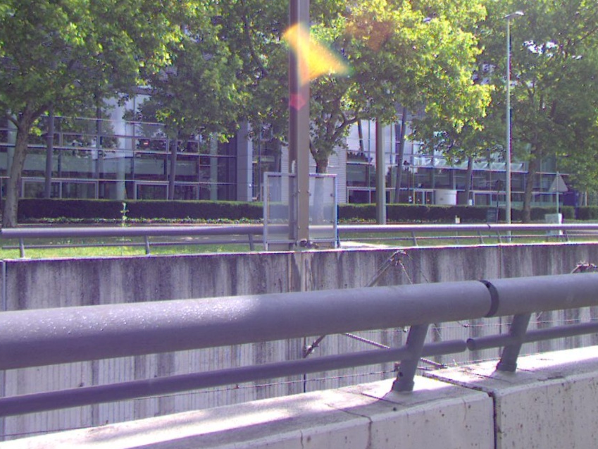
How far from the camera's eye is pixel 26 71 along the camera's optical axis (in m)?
20.3

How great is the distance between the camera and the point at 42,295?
933 cm

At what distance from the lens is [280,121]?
2910 centimetres

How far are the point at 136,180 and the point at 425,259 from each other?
36202 mm

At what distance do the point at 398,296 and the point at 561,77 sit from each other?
2553 centimetres

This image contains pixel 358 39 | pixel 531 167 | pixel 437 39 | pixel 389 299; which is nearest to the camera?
pixel 389 299

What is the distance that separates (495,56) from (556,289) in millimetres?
26367

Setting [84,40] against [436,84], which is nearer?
[84,40]

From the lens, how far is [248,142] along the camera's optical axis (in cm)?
5102

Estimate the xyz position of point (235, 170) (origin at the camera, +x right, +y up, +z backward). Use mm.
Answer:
(-4927, 3901, -52509)

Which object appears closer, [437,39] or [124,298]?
[124,298]

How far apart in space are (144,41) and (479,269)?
14132 millimetres

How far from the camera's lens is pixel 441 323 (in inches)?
559

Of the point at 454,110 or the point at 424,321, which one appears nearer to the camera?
the point at 424,321

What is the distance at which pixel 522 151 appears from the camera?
34091 millimetres

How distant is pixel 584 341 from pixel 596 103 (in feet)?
71.0

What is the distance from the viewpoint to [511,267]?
15.6 m

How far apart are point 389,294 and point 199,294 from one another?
4.13m

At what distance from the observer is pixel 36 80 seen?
62.6ft

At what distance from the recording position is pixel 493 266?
49.8 feet

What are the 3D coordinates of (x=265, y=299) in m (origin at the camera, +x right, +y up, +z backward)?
(-0.59, -1.19, -11.60)

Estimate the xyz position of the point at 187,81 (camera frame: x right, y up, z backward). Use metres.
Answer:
(-3.83, 4.66, -23.09)

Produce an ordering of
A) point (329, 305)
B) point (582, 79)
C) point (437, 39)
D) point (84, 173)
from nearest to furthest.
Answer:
point (329, 305) → point (437, 39) → point (582, 79) → point (84, 173)
